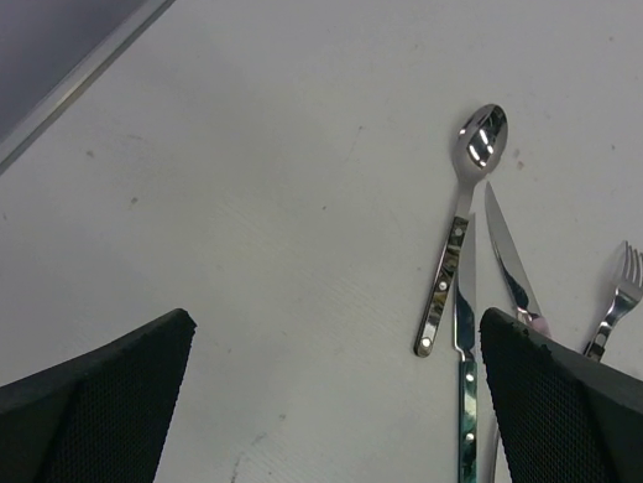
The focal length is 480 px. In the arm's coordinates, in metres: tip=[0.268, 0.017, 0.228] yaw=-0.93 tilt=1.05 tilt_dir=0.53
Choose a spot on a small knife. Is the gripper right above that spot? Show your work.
Small knife: at (465, 330)
Spot straight below the gripper: (287, 354)
Error right in the image ≈ 0.140 m
Error up in the image ≈ 0.019 m
Image right, in the arm's axes = (cos(yaw), sin(yaw)) = (cos(-0.93), sin(-0.93)) = (0.598, -0.802)
Image up, in the arm's axes = (-sin(yaw), cos(yaw)) = (0.802, 0.598)
Move = error right · image right + error up · image up = 0.140 · (0.598, -0.802) + 0.019 · (0.802, 0.598) = (0.099, -0.101) m
New position = tip + move = (0.268, 0.017) + (0.099, -0.101) = (0.367, -0.084) m
Distance to move = √(0.099² + (-0.101)²) = 0.141 m
Lined up (within 0.02 m)? 0.141 ≥ 0.02, so no
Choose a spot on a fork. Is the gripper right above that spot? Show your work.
Fork: at (630, 289)
Spot straight below the gripper: (287, 354)
Error right in the image ≈ 0.282 m
Error up in the image ≈ 0.053 m
Image right, in the arm's axes = (cos(yaw), sin(yaw)) = (cos(-0.93), sin(-0.93)) = (0.598, -0.802)
Image up, in the arm's axes = (-sin(yaw), cos(yaw)) = (0.802, 0.598)
Move = error right · image right + error up · image up = 0.282 · (0.598, -0.802) + 0.053 · (0.802, 0.598) = (0.211, -0.194) m
New position = tip + move = (0.268, 0.017) + (0.211, -0.194) = (0.479, -0.177) m
Distance to move = √(0.211² + (-0.194)²) = 0.287 m
Lined up (within 0.02 m)? 0.287 ≥ 0.02, so no
